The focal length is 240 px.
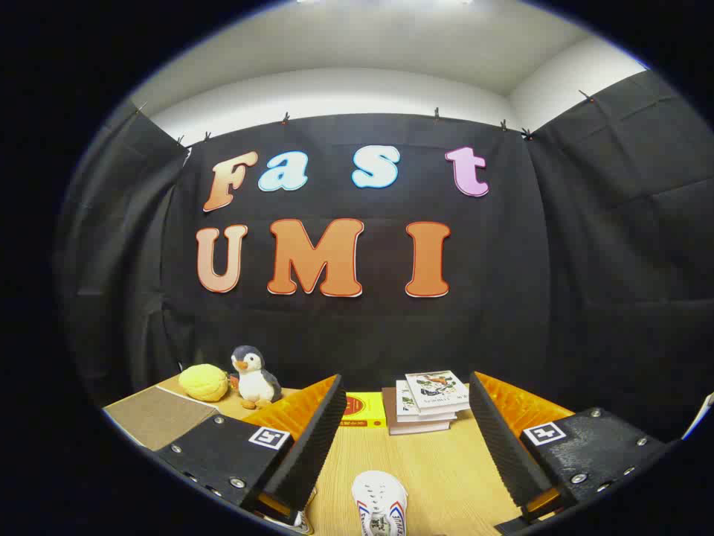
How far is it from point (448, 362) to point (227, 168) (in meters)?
1.461

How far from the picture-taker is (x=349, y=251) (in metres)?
0.904

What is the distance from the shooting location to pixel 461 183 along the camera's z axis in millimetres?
906

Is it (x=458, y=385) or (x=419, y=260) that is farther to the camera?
(x=419, y=260)

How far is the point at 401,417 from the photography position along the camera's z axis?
463 mm

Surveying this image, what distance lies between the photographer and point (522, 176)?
0.870m

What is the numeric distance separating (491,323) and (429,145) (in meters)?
0.925

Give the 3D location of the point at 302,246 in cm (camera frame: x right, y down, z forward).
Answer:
(-21.3, -9.7, 92.6)

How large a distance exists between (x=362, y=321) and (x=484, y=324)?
468mm

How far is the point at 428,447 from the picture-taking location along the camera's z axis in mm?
380

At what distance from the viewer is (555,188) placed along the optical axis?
0.766 meters

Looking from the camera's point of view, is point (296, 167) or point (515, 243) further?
point (296, 167)

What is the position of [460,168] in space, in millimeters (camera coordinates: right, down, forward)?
(426, -507, 916)

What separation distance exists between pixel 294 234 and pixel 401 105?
0.996 meters

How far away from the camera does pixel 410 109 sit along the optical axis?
1.043 m

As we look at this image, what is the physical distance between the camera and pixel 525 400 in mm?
84

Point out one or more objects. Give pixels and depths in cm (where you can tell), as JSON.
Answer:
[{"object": "flat yellow box", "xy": [361, 410], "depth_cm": 54.1}, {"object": "white shoe", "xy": [380, 512]}, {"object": "small plush penguin", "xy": [253, 377], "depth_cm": 60.5}, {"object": "light wooden worktop", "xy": [442, 469]}, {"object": "grey-brown mat", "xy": [155, 417]}]
